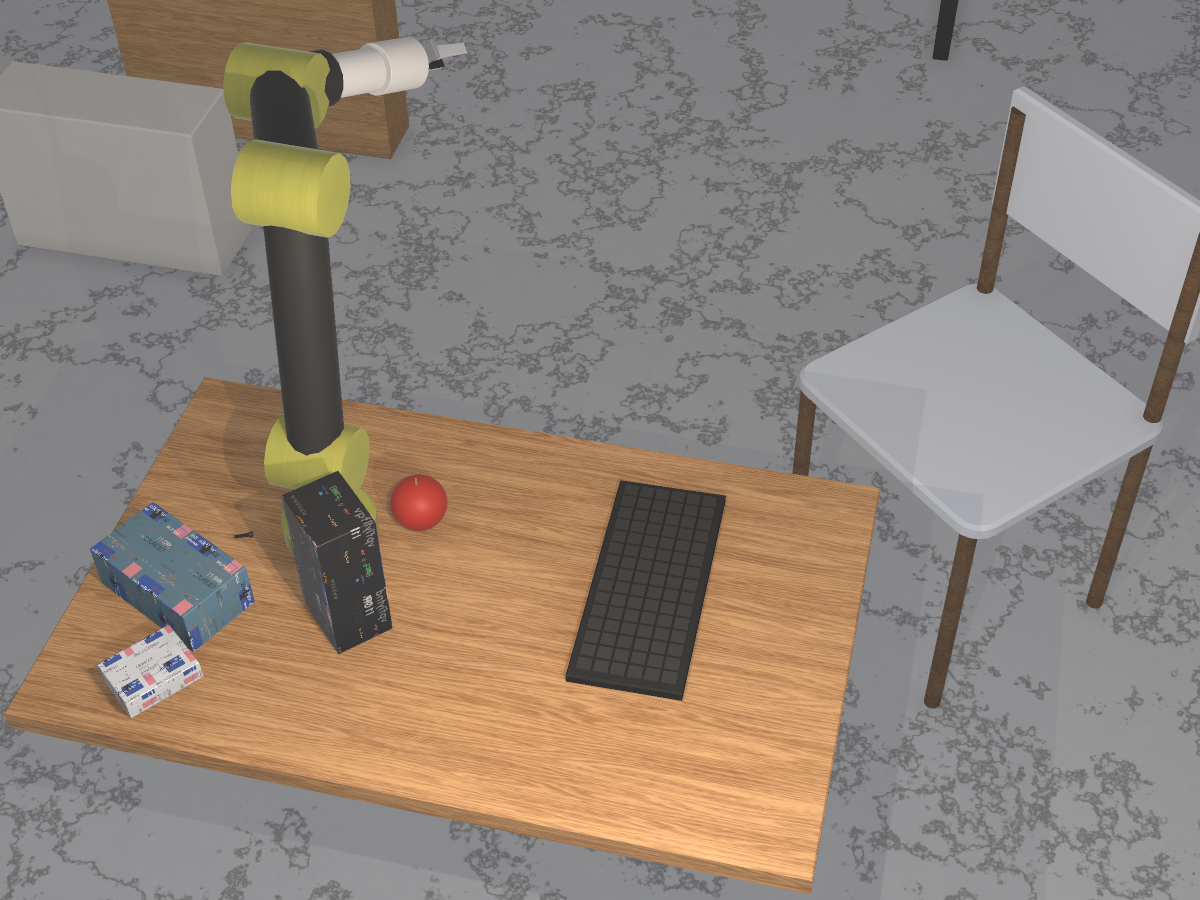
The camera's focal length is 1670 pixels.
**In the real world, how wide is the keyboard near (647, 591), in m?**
0.13 meters

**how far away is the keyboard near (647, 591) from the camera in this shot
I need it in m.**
1.91 meters

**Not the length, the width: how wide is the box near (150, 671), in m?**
0.09 meters

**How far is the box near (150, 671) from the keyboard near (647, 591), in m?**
0.56 meters

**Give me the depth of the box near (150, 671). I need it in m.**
1.82 meters

